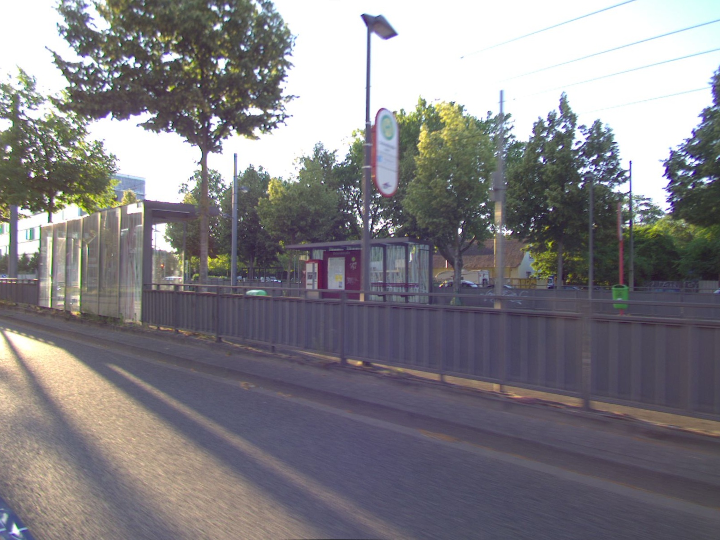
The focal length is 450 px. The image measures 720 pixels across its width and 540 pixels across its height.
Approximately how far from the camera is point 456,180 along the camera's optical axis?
662 inches

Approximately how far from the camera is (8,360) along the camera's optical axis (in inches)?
296

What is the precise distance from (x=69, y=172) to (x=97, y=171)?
5.69 ft

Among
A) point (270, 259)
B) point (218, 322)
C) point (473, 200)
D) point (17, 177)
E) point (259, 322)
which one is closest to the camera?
point (259, 322)

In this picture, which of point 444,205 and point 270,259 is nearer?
point 444,205

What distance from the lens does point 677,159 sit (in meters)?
22.1

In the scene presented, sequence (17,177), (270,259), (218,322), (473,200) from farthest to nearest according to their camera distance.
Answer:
(270,259) > (473,200) > (17,177) > (218,322)

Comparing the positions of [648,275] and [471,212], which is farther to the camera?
[648,275]

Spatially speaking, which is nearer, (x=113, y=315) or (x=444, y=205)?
(x=113, y=315)

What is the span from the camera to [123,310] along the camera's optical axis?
10.1 metres

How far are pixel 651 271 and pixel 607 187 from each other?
20.9m

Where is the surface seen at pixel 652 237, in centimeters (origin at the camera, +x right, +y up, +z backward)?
(2743, 300, -4370)

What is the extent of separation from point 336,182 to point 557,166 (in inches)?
828

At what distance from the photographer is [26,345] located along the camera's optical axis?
9133 millimetres

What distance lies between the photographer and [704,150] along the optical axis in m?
21.5

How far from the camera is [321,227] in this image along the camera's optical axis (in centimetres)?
2388

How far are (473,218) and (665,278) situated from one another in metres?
35.6

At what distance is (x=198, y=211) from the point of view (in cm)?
1033

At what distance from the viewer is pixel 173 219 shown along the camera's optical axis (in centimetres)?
1179

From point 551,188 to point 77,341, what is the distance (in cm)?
2371

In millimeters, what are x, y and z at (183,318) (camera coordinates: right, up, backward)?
(-3287, -874, -8215)

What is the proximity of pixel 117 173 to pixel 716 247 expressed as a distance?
43.4 meters

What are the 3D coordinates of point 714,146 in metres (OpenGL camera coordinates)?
(15.06, 5.12, -19.90)
